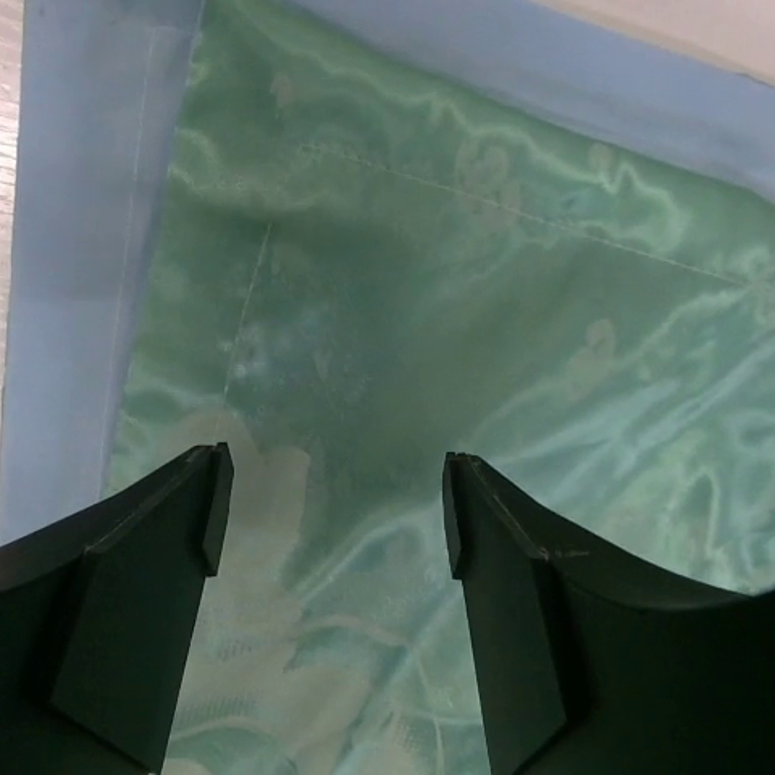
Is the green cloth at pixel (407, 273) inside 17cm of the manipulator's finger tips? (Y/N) Y
